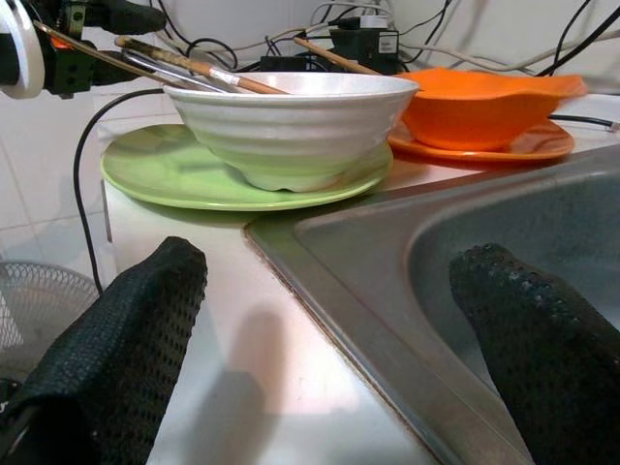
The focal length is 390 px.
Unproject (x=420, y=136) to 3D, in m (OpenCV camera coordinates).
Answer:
(0.102, -0.084, 0.356)

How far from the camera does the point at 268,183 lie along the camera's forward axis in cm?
24.6

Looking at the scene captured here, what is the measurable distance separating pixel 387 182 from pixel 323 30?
0.554m

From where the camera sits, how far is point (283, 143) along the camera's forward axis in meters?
0.207

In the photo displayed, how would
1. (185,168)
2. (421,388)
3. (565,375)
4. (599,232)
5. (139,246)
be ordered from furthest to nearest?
(599,232) → (185,168) → (139,246) → (421,388) → (565,375)

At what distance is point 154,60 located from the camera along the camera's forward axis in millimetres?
256

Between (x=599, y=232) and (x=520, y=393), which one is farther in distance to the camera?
(x=599, y=232)

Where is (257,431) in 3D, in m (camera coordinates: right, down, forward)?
(-0.014, 0.055, 0.104)

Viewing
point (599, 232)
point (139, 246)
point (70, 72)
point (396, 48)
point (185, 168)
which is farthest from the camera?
point (396, 48)

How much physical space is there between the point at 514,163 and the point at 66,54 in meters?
0.334

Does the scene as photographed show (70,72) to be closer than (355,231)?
No

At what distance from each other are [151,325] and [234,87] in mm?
235

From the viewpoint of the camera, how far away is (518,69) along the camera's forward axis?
1.773 feet

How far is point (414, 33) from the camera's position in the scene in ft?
2.355

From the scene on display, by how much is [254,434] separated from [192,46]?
79.6cm

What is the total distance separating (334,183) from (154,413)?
0.641 ft

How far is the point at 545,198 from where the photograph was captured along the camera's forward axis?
30.7cm

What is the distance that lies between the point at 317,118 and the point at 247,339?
4.44 inches

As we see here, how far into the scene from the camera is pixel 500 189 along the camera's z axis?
28.8cm

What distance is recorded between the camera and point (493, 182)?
294mm

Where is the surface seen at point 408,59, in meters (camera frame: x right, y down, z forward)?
(0.186, -0.318, 0.731)

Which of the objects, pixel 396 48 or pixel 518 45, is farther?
pixel 396 48

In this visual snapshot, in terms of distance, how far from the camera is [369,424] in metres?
0.105
